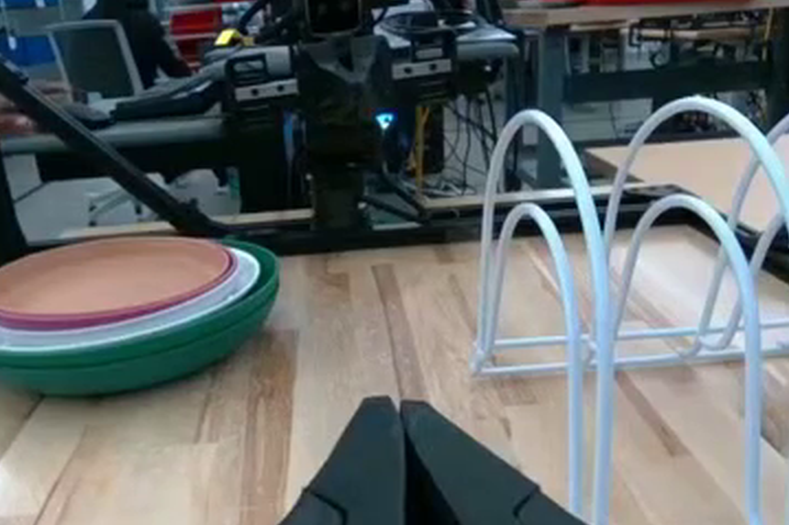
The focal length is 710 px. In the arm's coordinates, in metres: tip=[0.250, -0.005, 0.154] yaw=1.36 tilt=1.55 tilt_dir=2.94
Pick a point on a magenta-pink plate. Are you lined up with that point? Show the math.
Magenta-pink plate: at (34, 324)
Where the gripper would land if lowered vertically: below the image
Offset right in the image ≈ -0.229 m
Offset up in the image ≈ 0.350 m
Image right, in the arm's axes = (cos(yaw), sin(yaw)) = (cos(1.36), sin(1.36)) = (0.209, 0.978)
Image up, in the arm's axes = (-sin(yaw), cos(yaw)) = (-0.978, 0.209)
Move = offset right × image right + offset up × image up = -0.229 × (0.209, 0.978) + 0.350 × (-0.978, 0.209) = (-0.390, -0.151) m
Goal = tip + move = (0.250, -0.005) + (-0.390, -0.151) = (-0.140, -0.156) m
Length of the move = √((-0.390)² + (-0.151)²) = 0.418 m
Lined up (within 0.02 m)? 0.418 ≥ 0.02, so no
